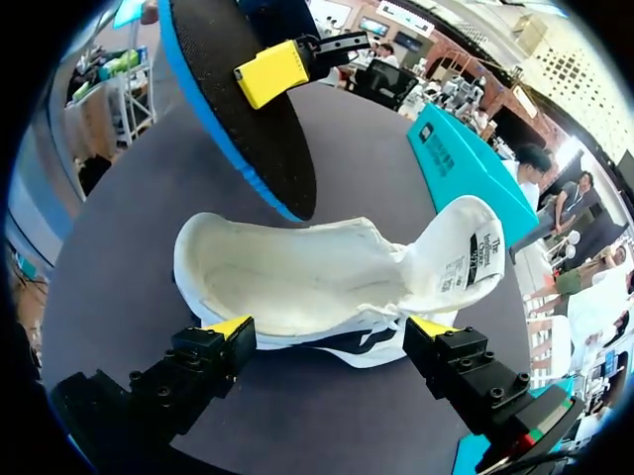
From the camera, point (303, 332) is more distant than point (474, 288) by two centimetres.
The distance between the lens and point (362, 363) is eighteen centimetres.
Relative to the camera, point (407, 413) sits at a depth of seventeen centimetres.
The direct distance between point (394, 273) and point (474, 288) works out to seven centimetres.
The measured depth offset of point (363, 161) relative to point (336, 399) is twenty-two centimetres.
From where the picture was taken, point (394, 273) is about sixteen centimetres away.
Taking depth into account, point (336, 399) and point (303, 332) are twelve centimetres apart.
